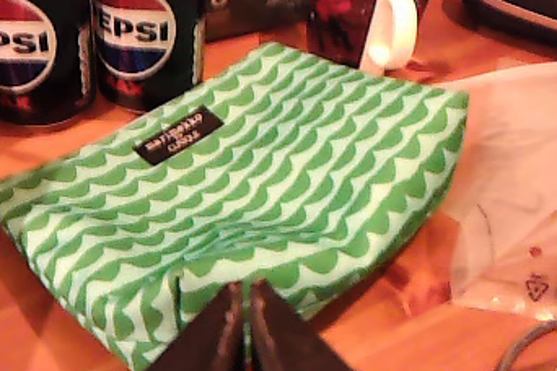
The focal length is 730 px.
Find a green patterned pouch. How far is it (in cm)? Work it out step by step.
Position in the image: (235, 194)
Opposite edges: (55, 298), (462, 92)
Span in pixels = √((462 − 55)² + (298 − 92)²) = 456 px
True span ≈ 22.5 cm
Distance from the camera = focal length × true span ÷ span in pixels = 730 × 22.5 ÷ 456 = 36.0 cm
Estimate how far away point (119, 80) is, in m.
0.430
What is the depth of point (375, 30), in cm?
45.9
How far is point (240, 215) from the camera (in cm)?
35.8
